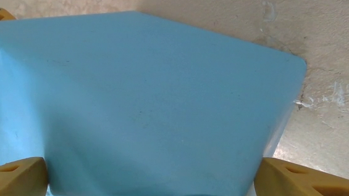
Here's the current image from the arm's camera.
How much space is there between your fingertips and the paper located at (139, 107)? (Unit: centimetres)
The paper located at (139, 107) is 2.9 centimetres away.
